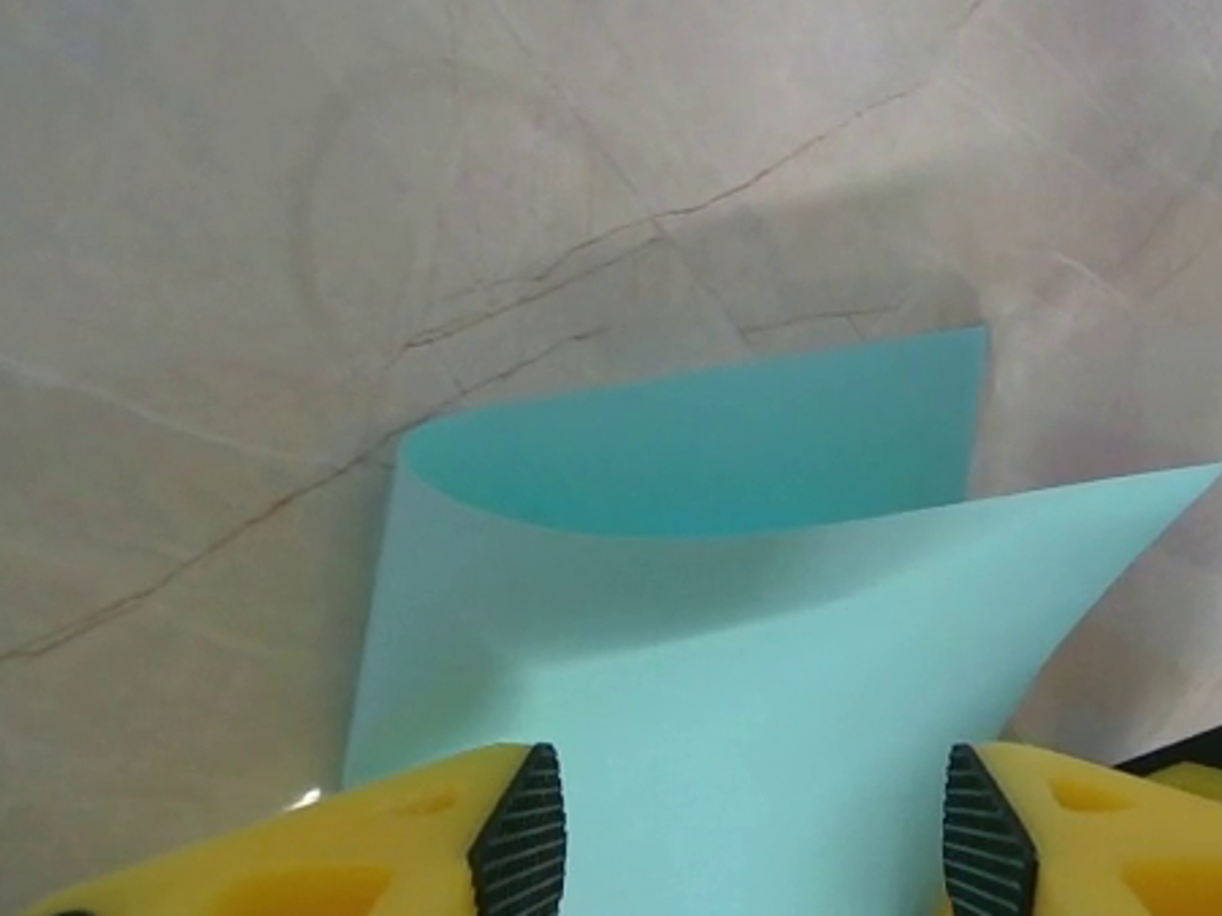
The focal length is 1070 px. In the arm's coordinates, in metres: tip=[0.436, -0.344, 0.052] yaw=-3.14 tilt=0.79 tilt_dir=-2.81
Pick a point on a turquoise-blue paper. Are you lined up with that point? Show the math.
Turquoise-blue paper: at (724, 581)
Spot straight below the gripper: (577, 691)
Offset right in the image ≈ 0.020 m
Offset up in the image ≈ 0.007 m
Image right, in the arm's axes = (cos(yaw), sin(yaw)) = (cos(-3.14), sin(-3.14)) = (-1.000, -0.002)
Image up, in the arm's axes = (-sin(yaw), cos(yaw)) = (0.002, -1.000)
Move = offset right × image right + offset up × image up = 0.020 × (-1.000, -0.002) + 0.007 × (0.002, -1.000) = (-0.020, -0.007) m
New position = tip + move = (0.436, -0.344) + (-0.020, -0.007) = (0.416, -0.351) m
Distance to move = √((-0.020)² + (-0.007)²) = 0.021 m
Lined up (within 0.02 m)? 0.021 ≥ 0.02, so no
